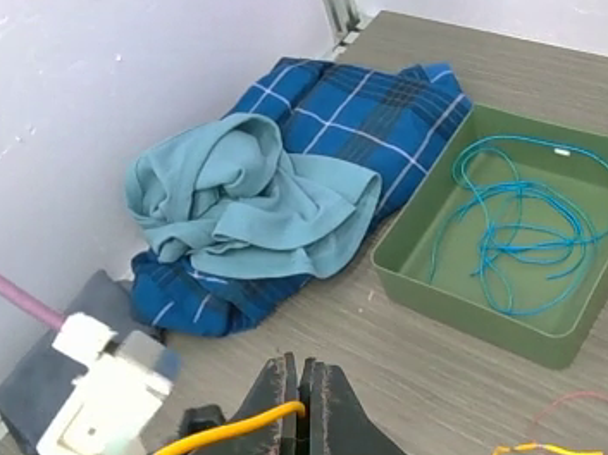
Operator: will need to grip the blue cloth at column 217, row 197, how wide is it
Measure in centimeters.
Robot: 23.9 centimeters
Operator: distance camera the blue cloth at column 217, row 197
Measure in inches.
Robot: 25.1 inches
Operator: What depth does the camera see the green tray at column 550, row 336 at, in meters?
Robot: 0.503 meters
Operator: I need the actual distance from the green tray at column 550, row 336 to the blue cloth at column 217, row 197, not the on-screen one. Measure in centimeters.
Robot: 32.6 centimeters
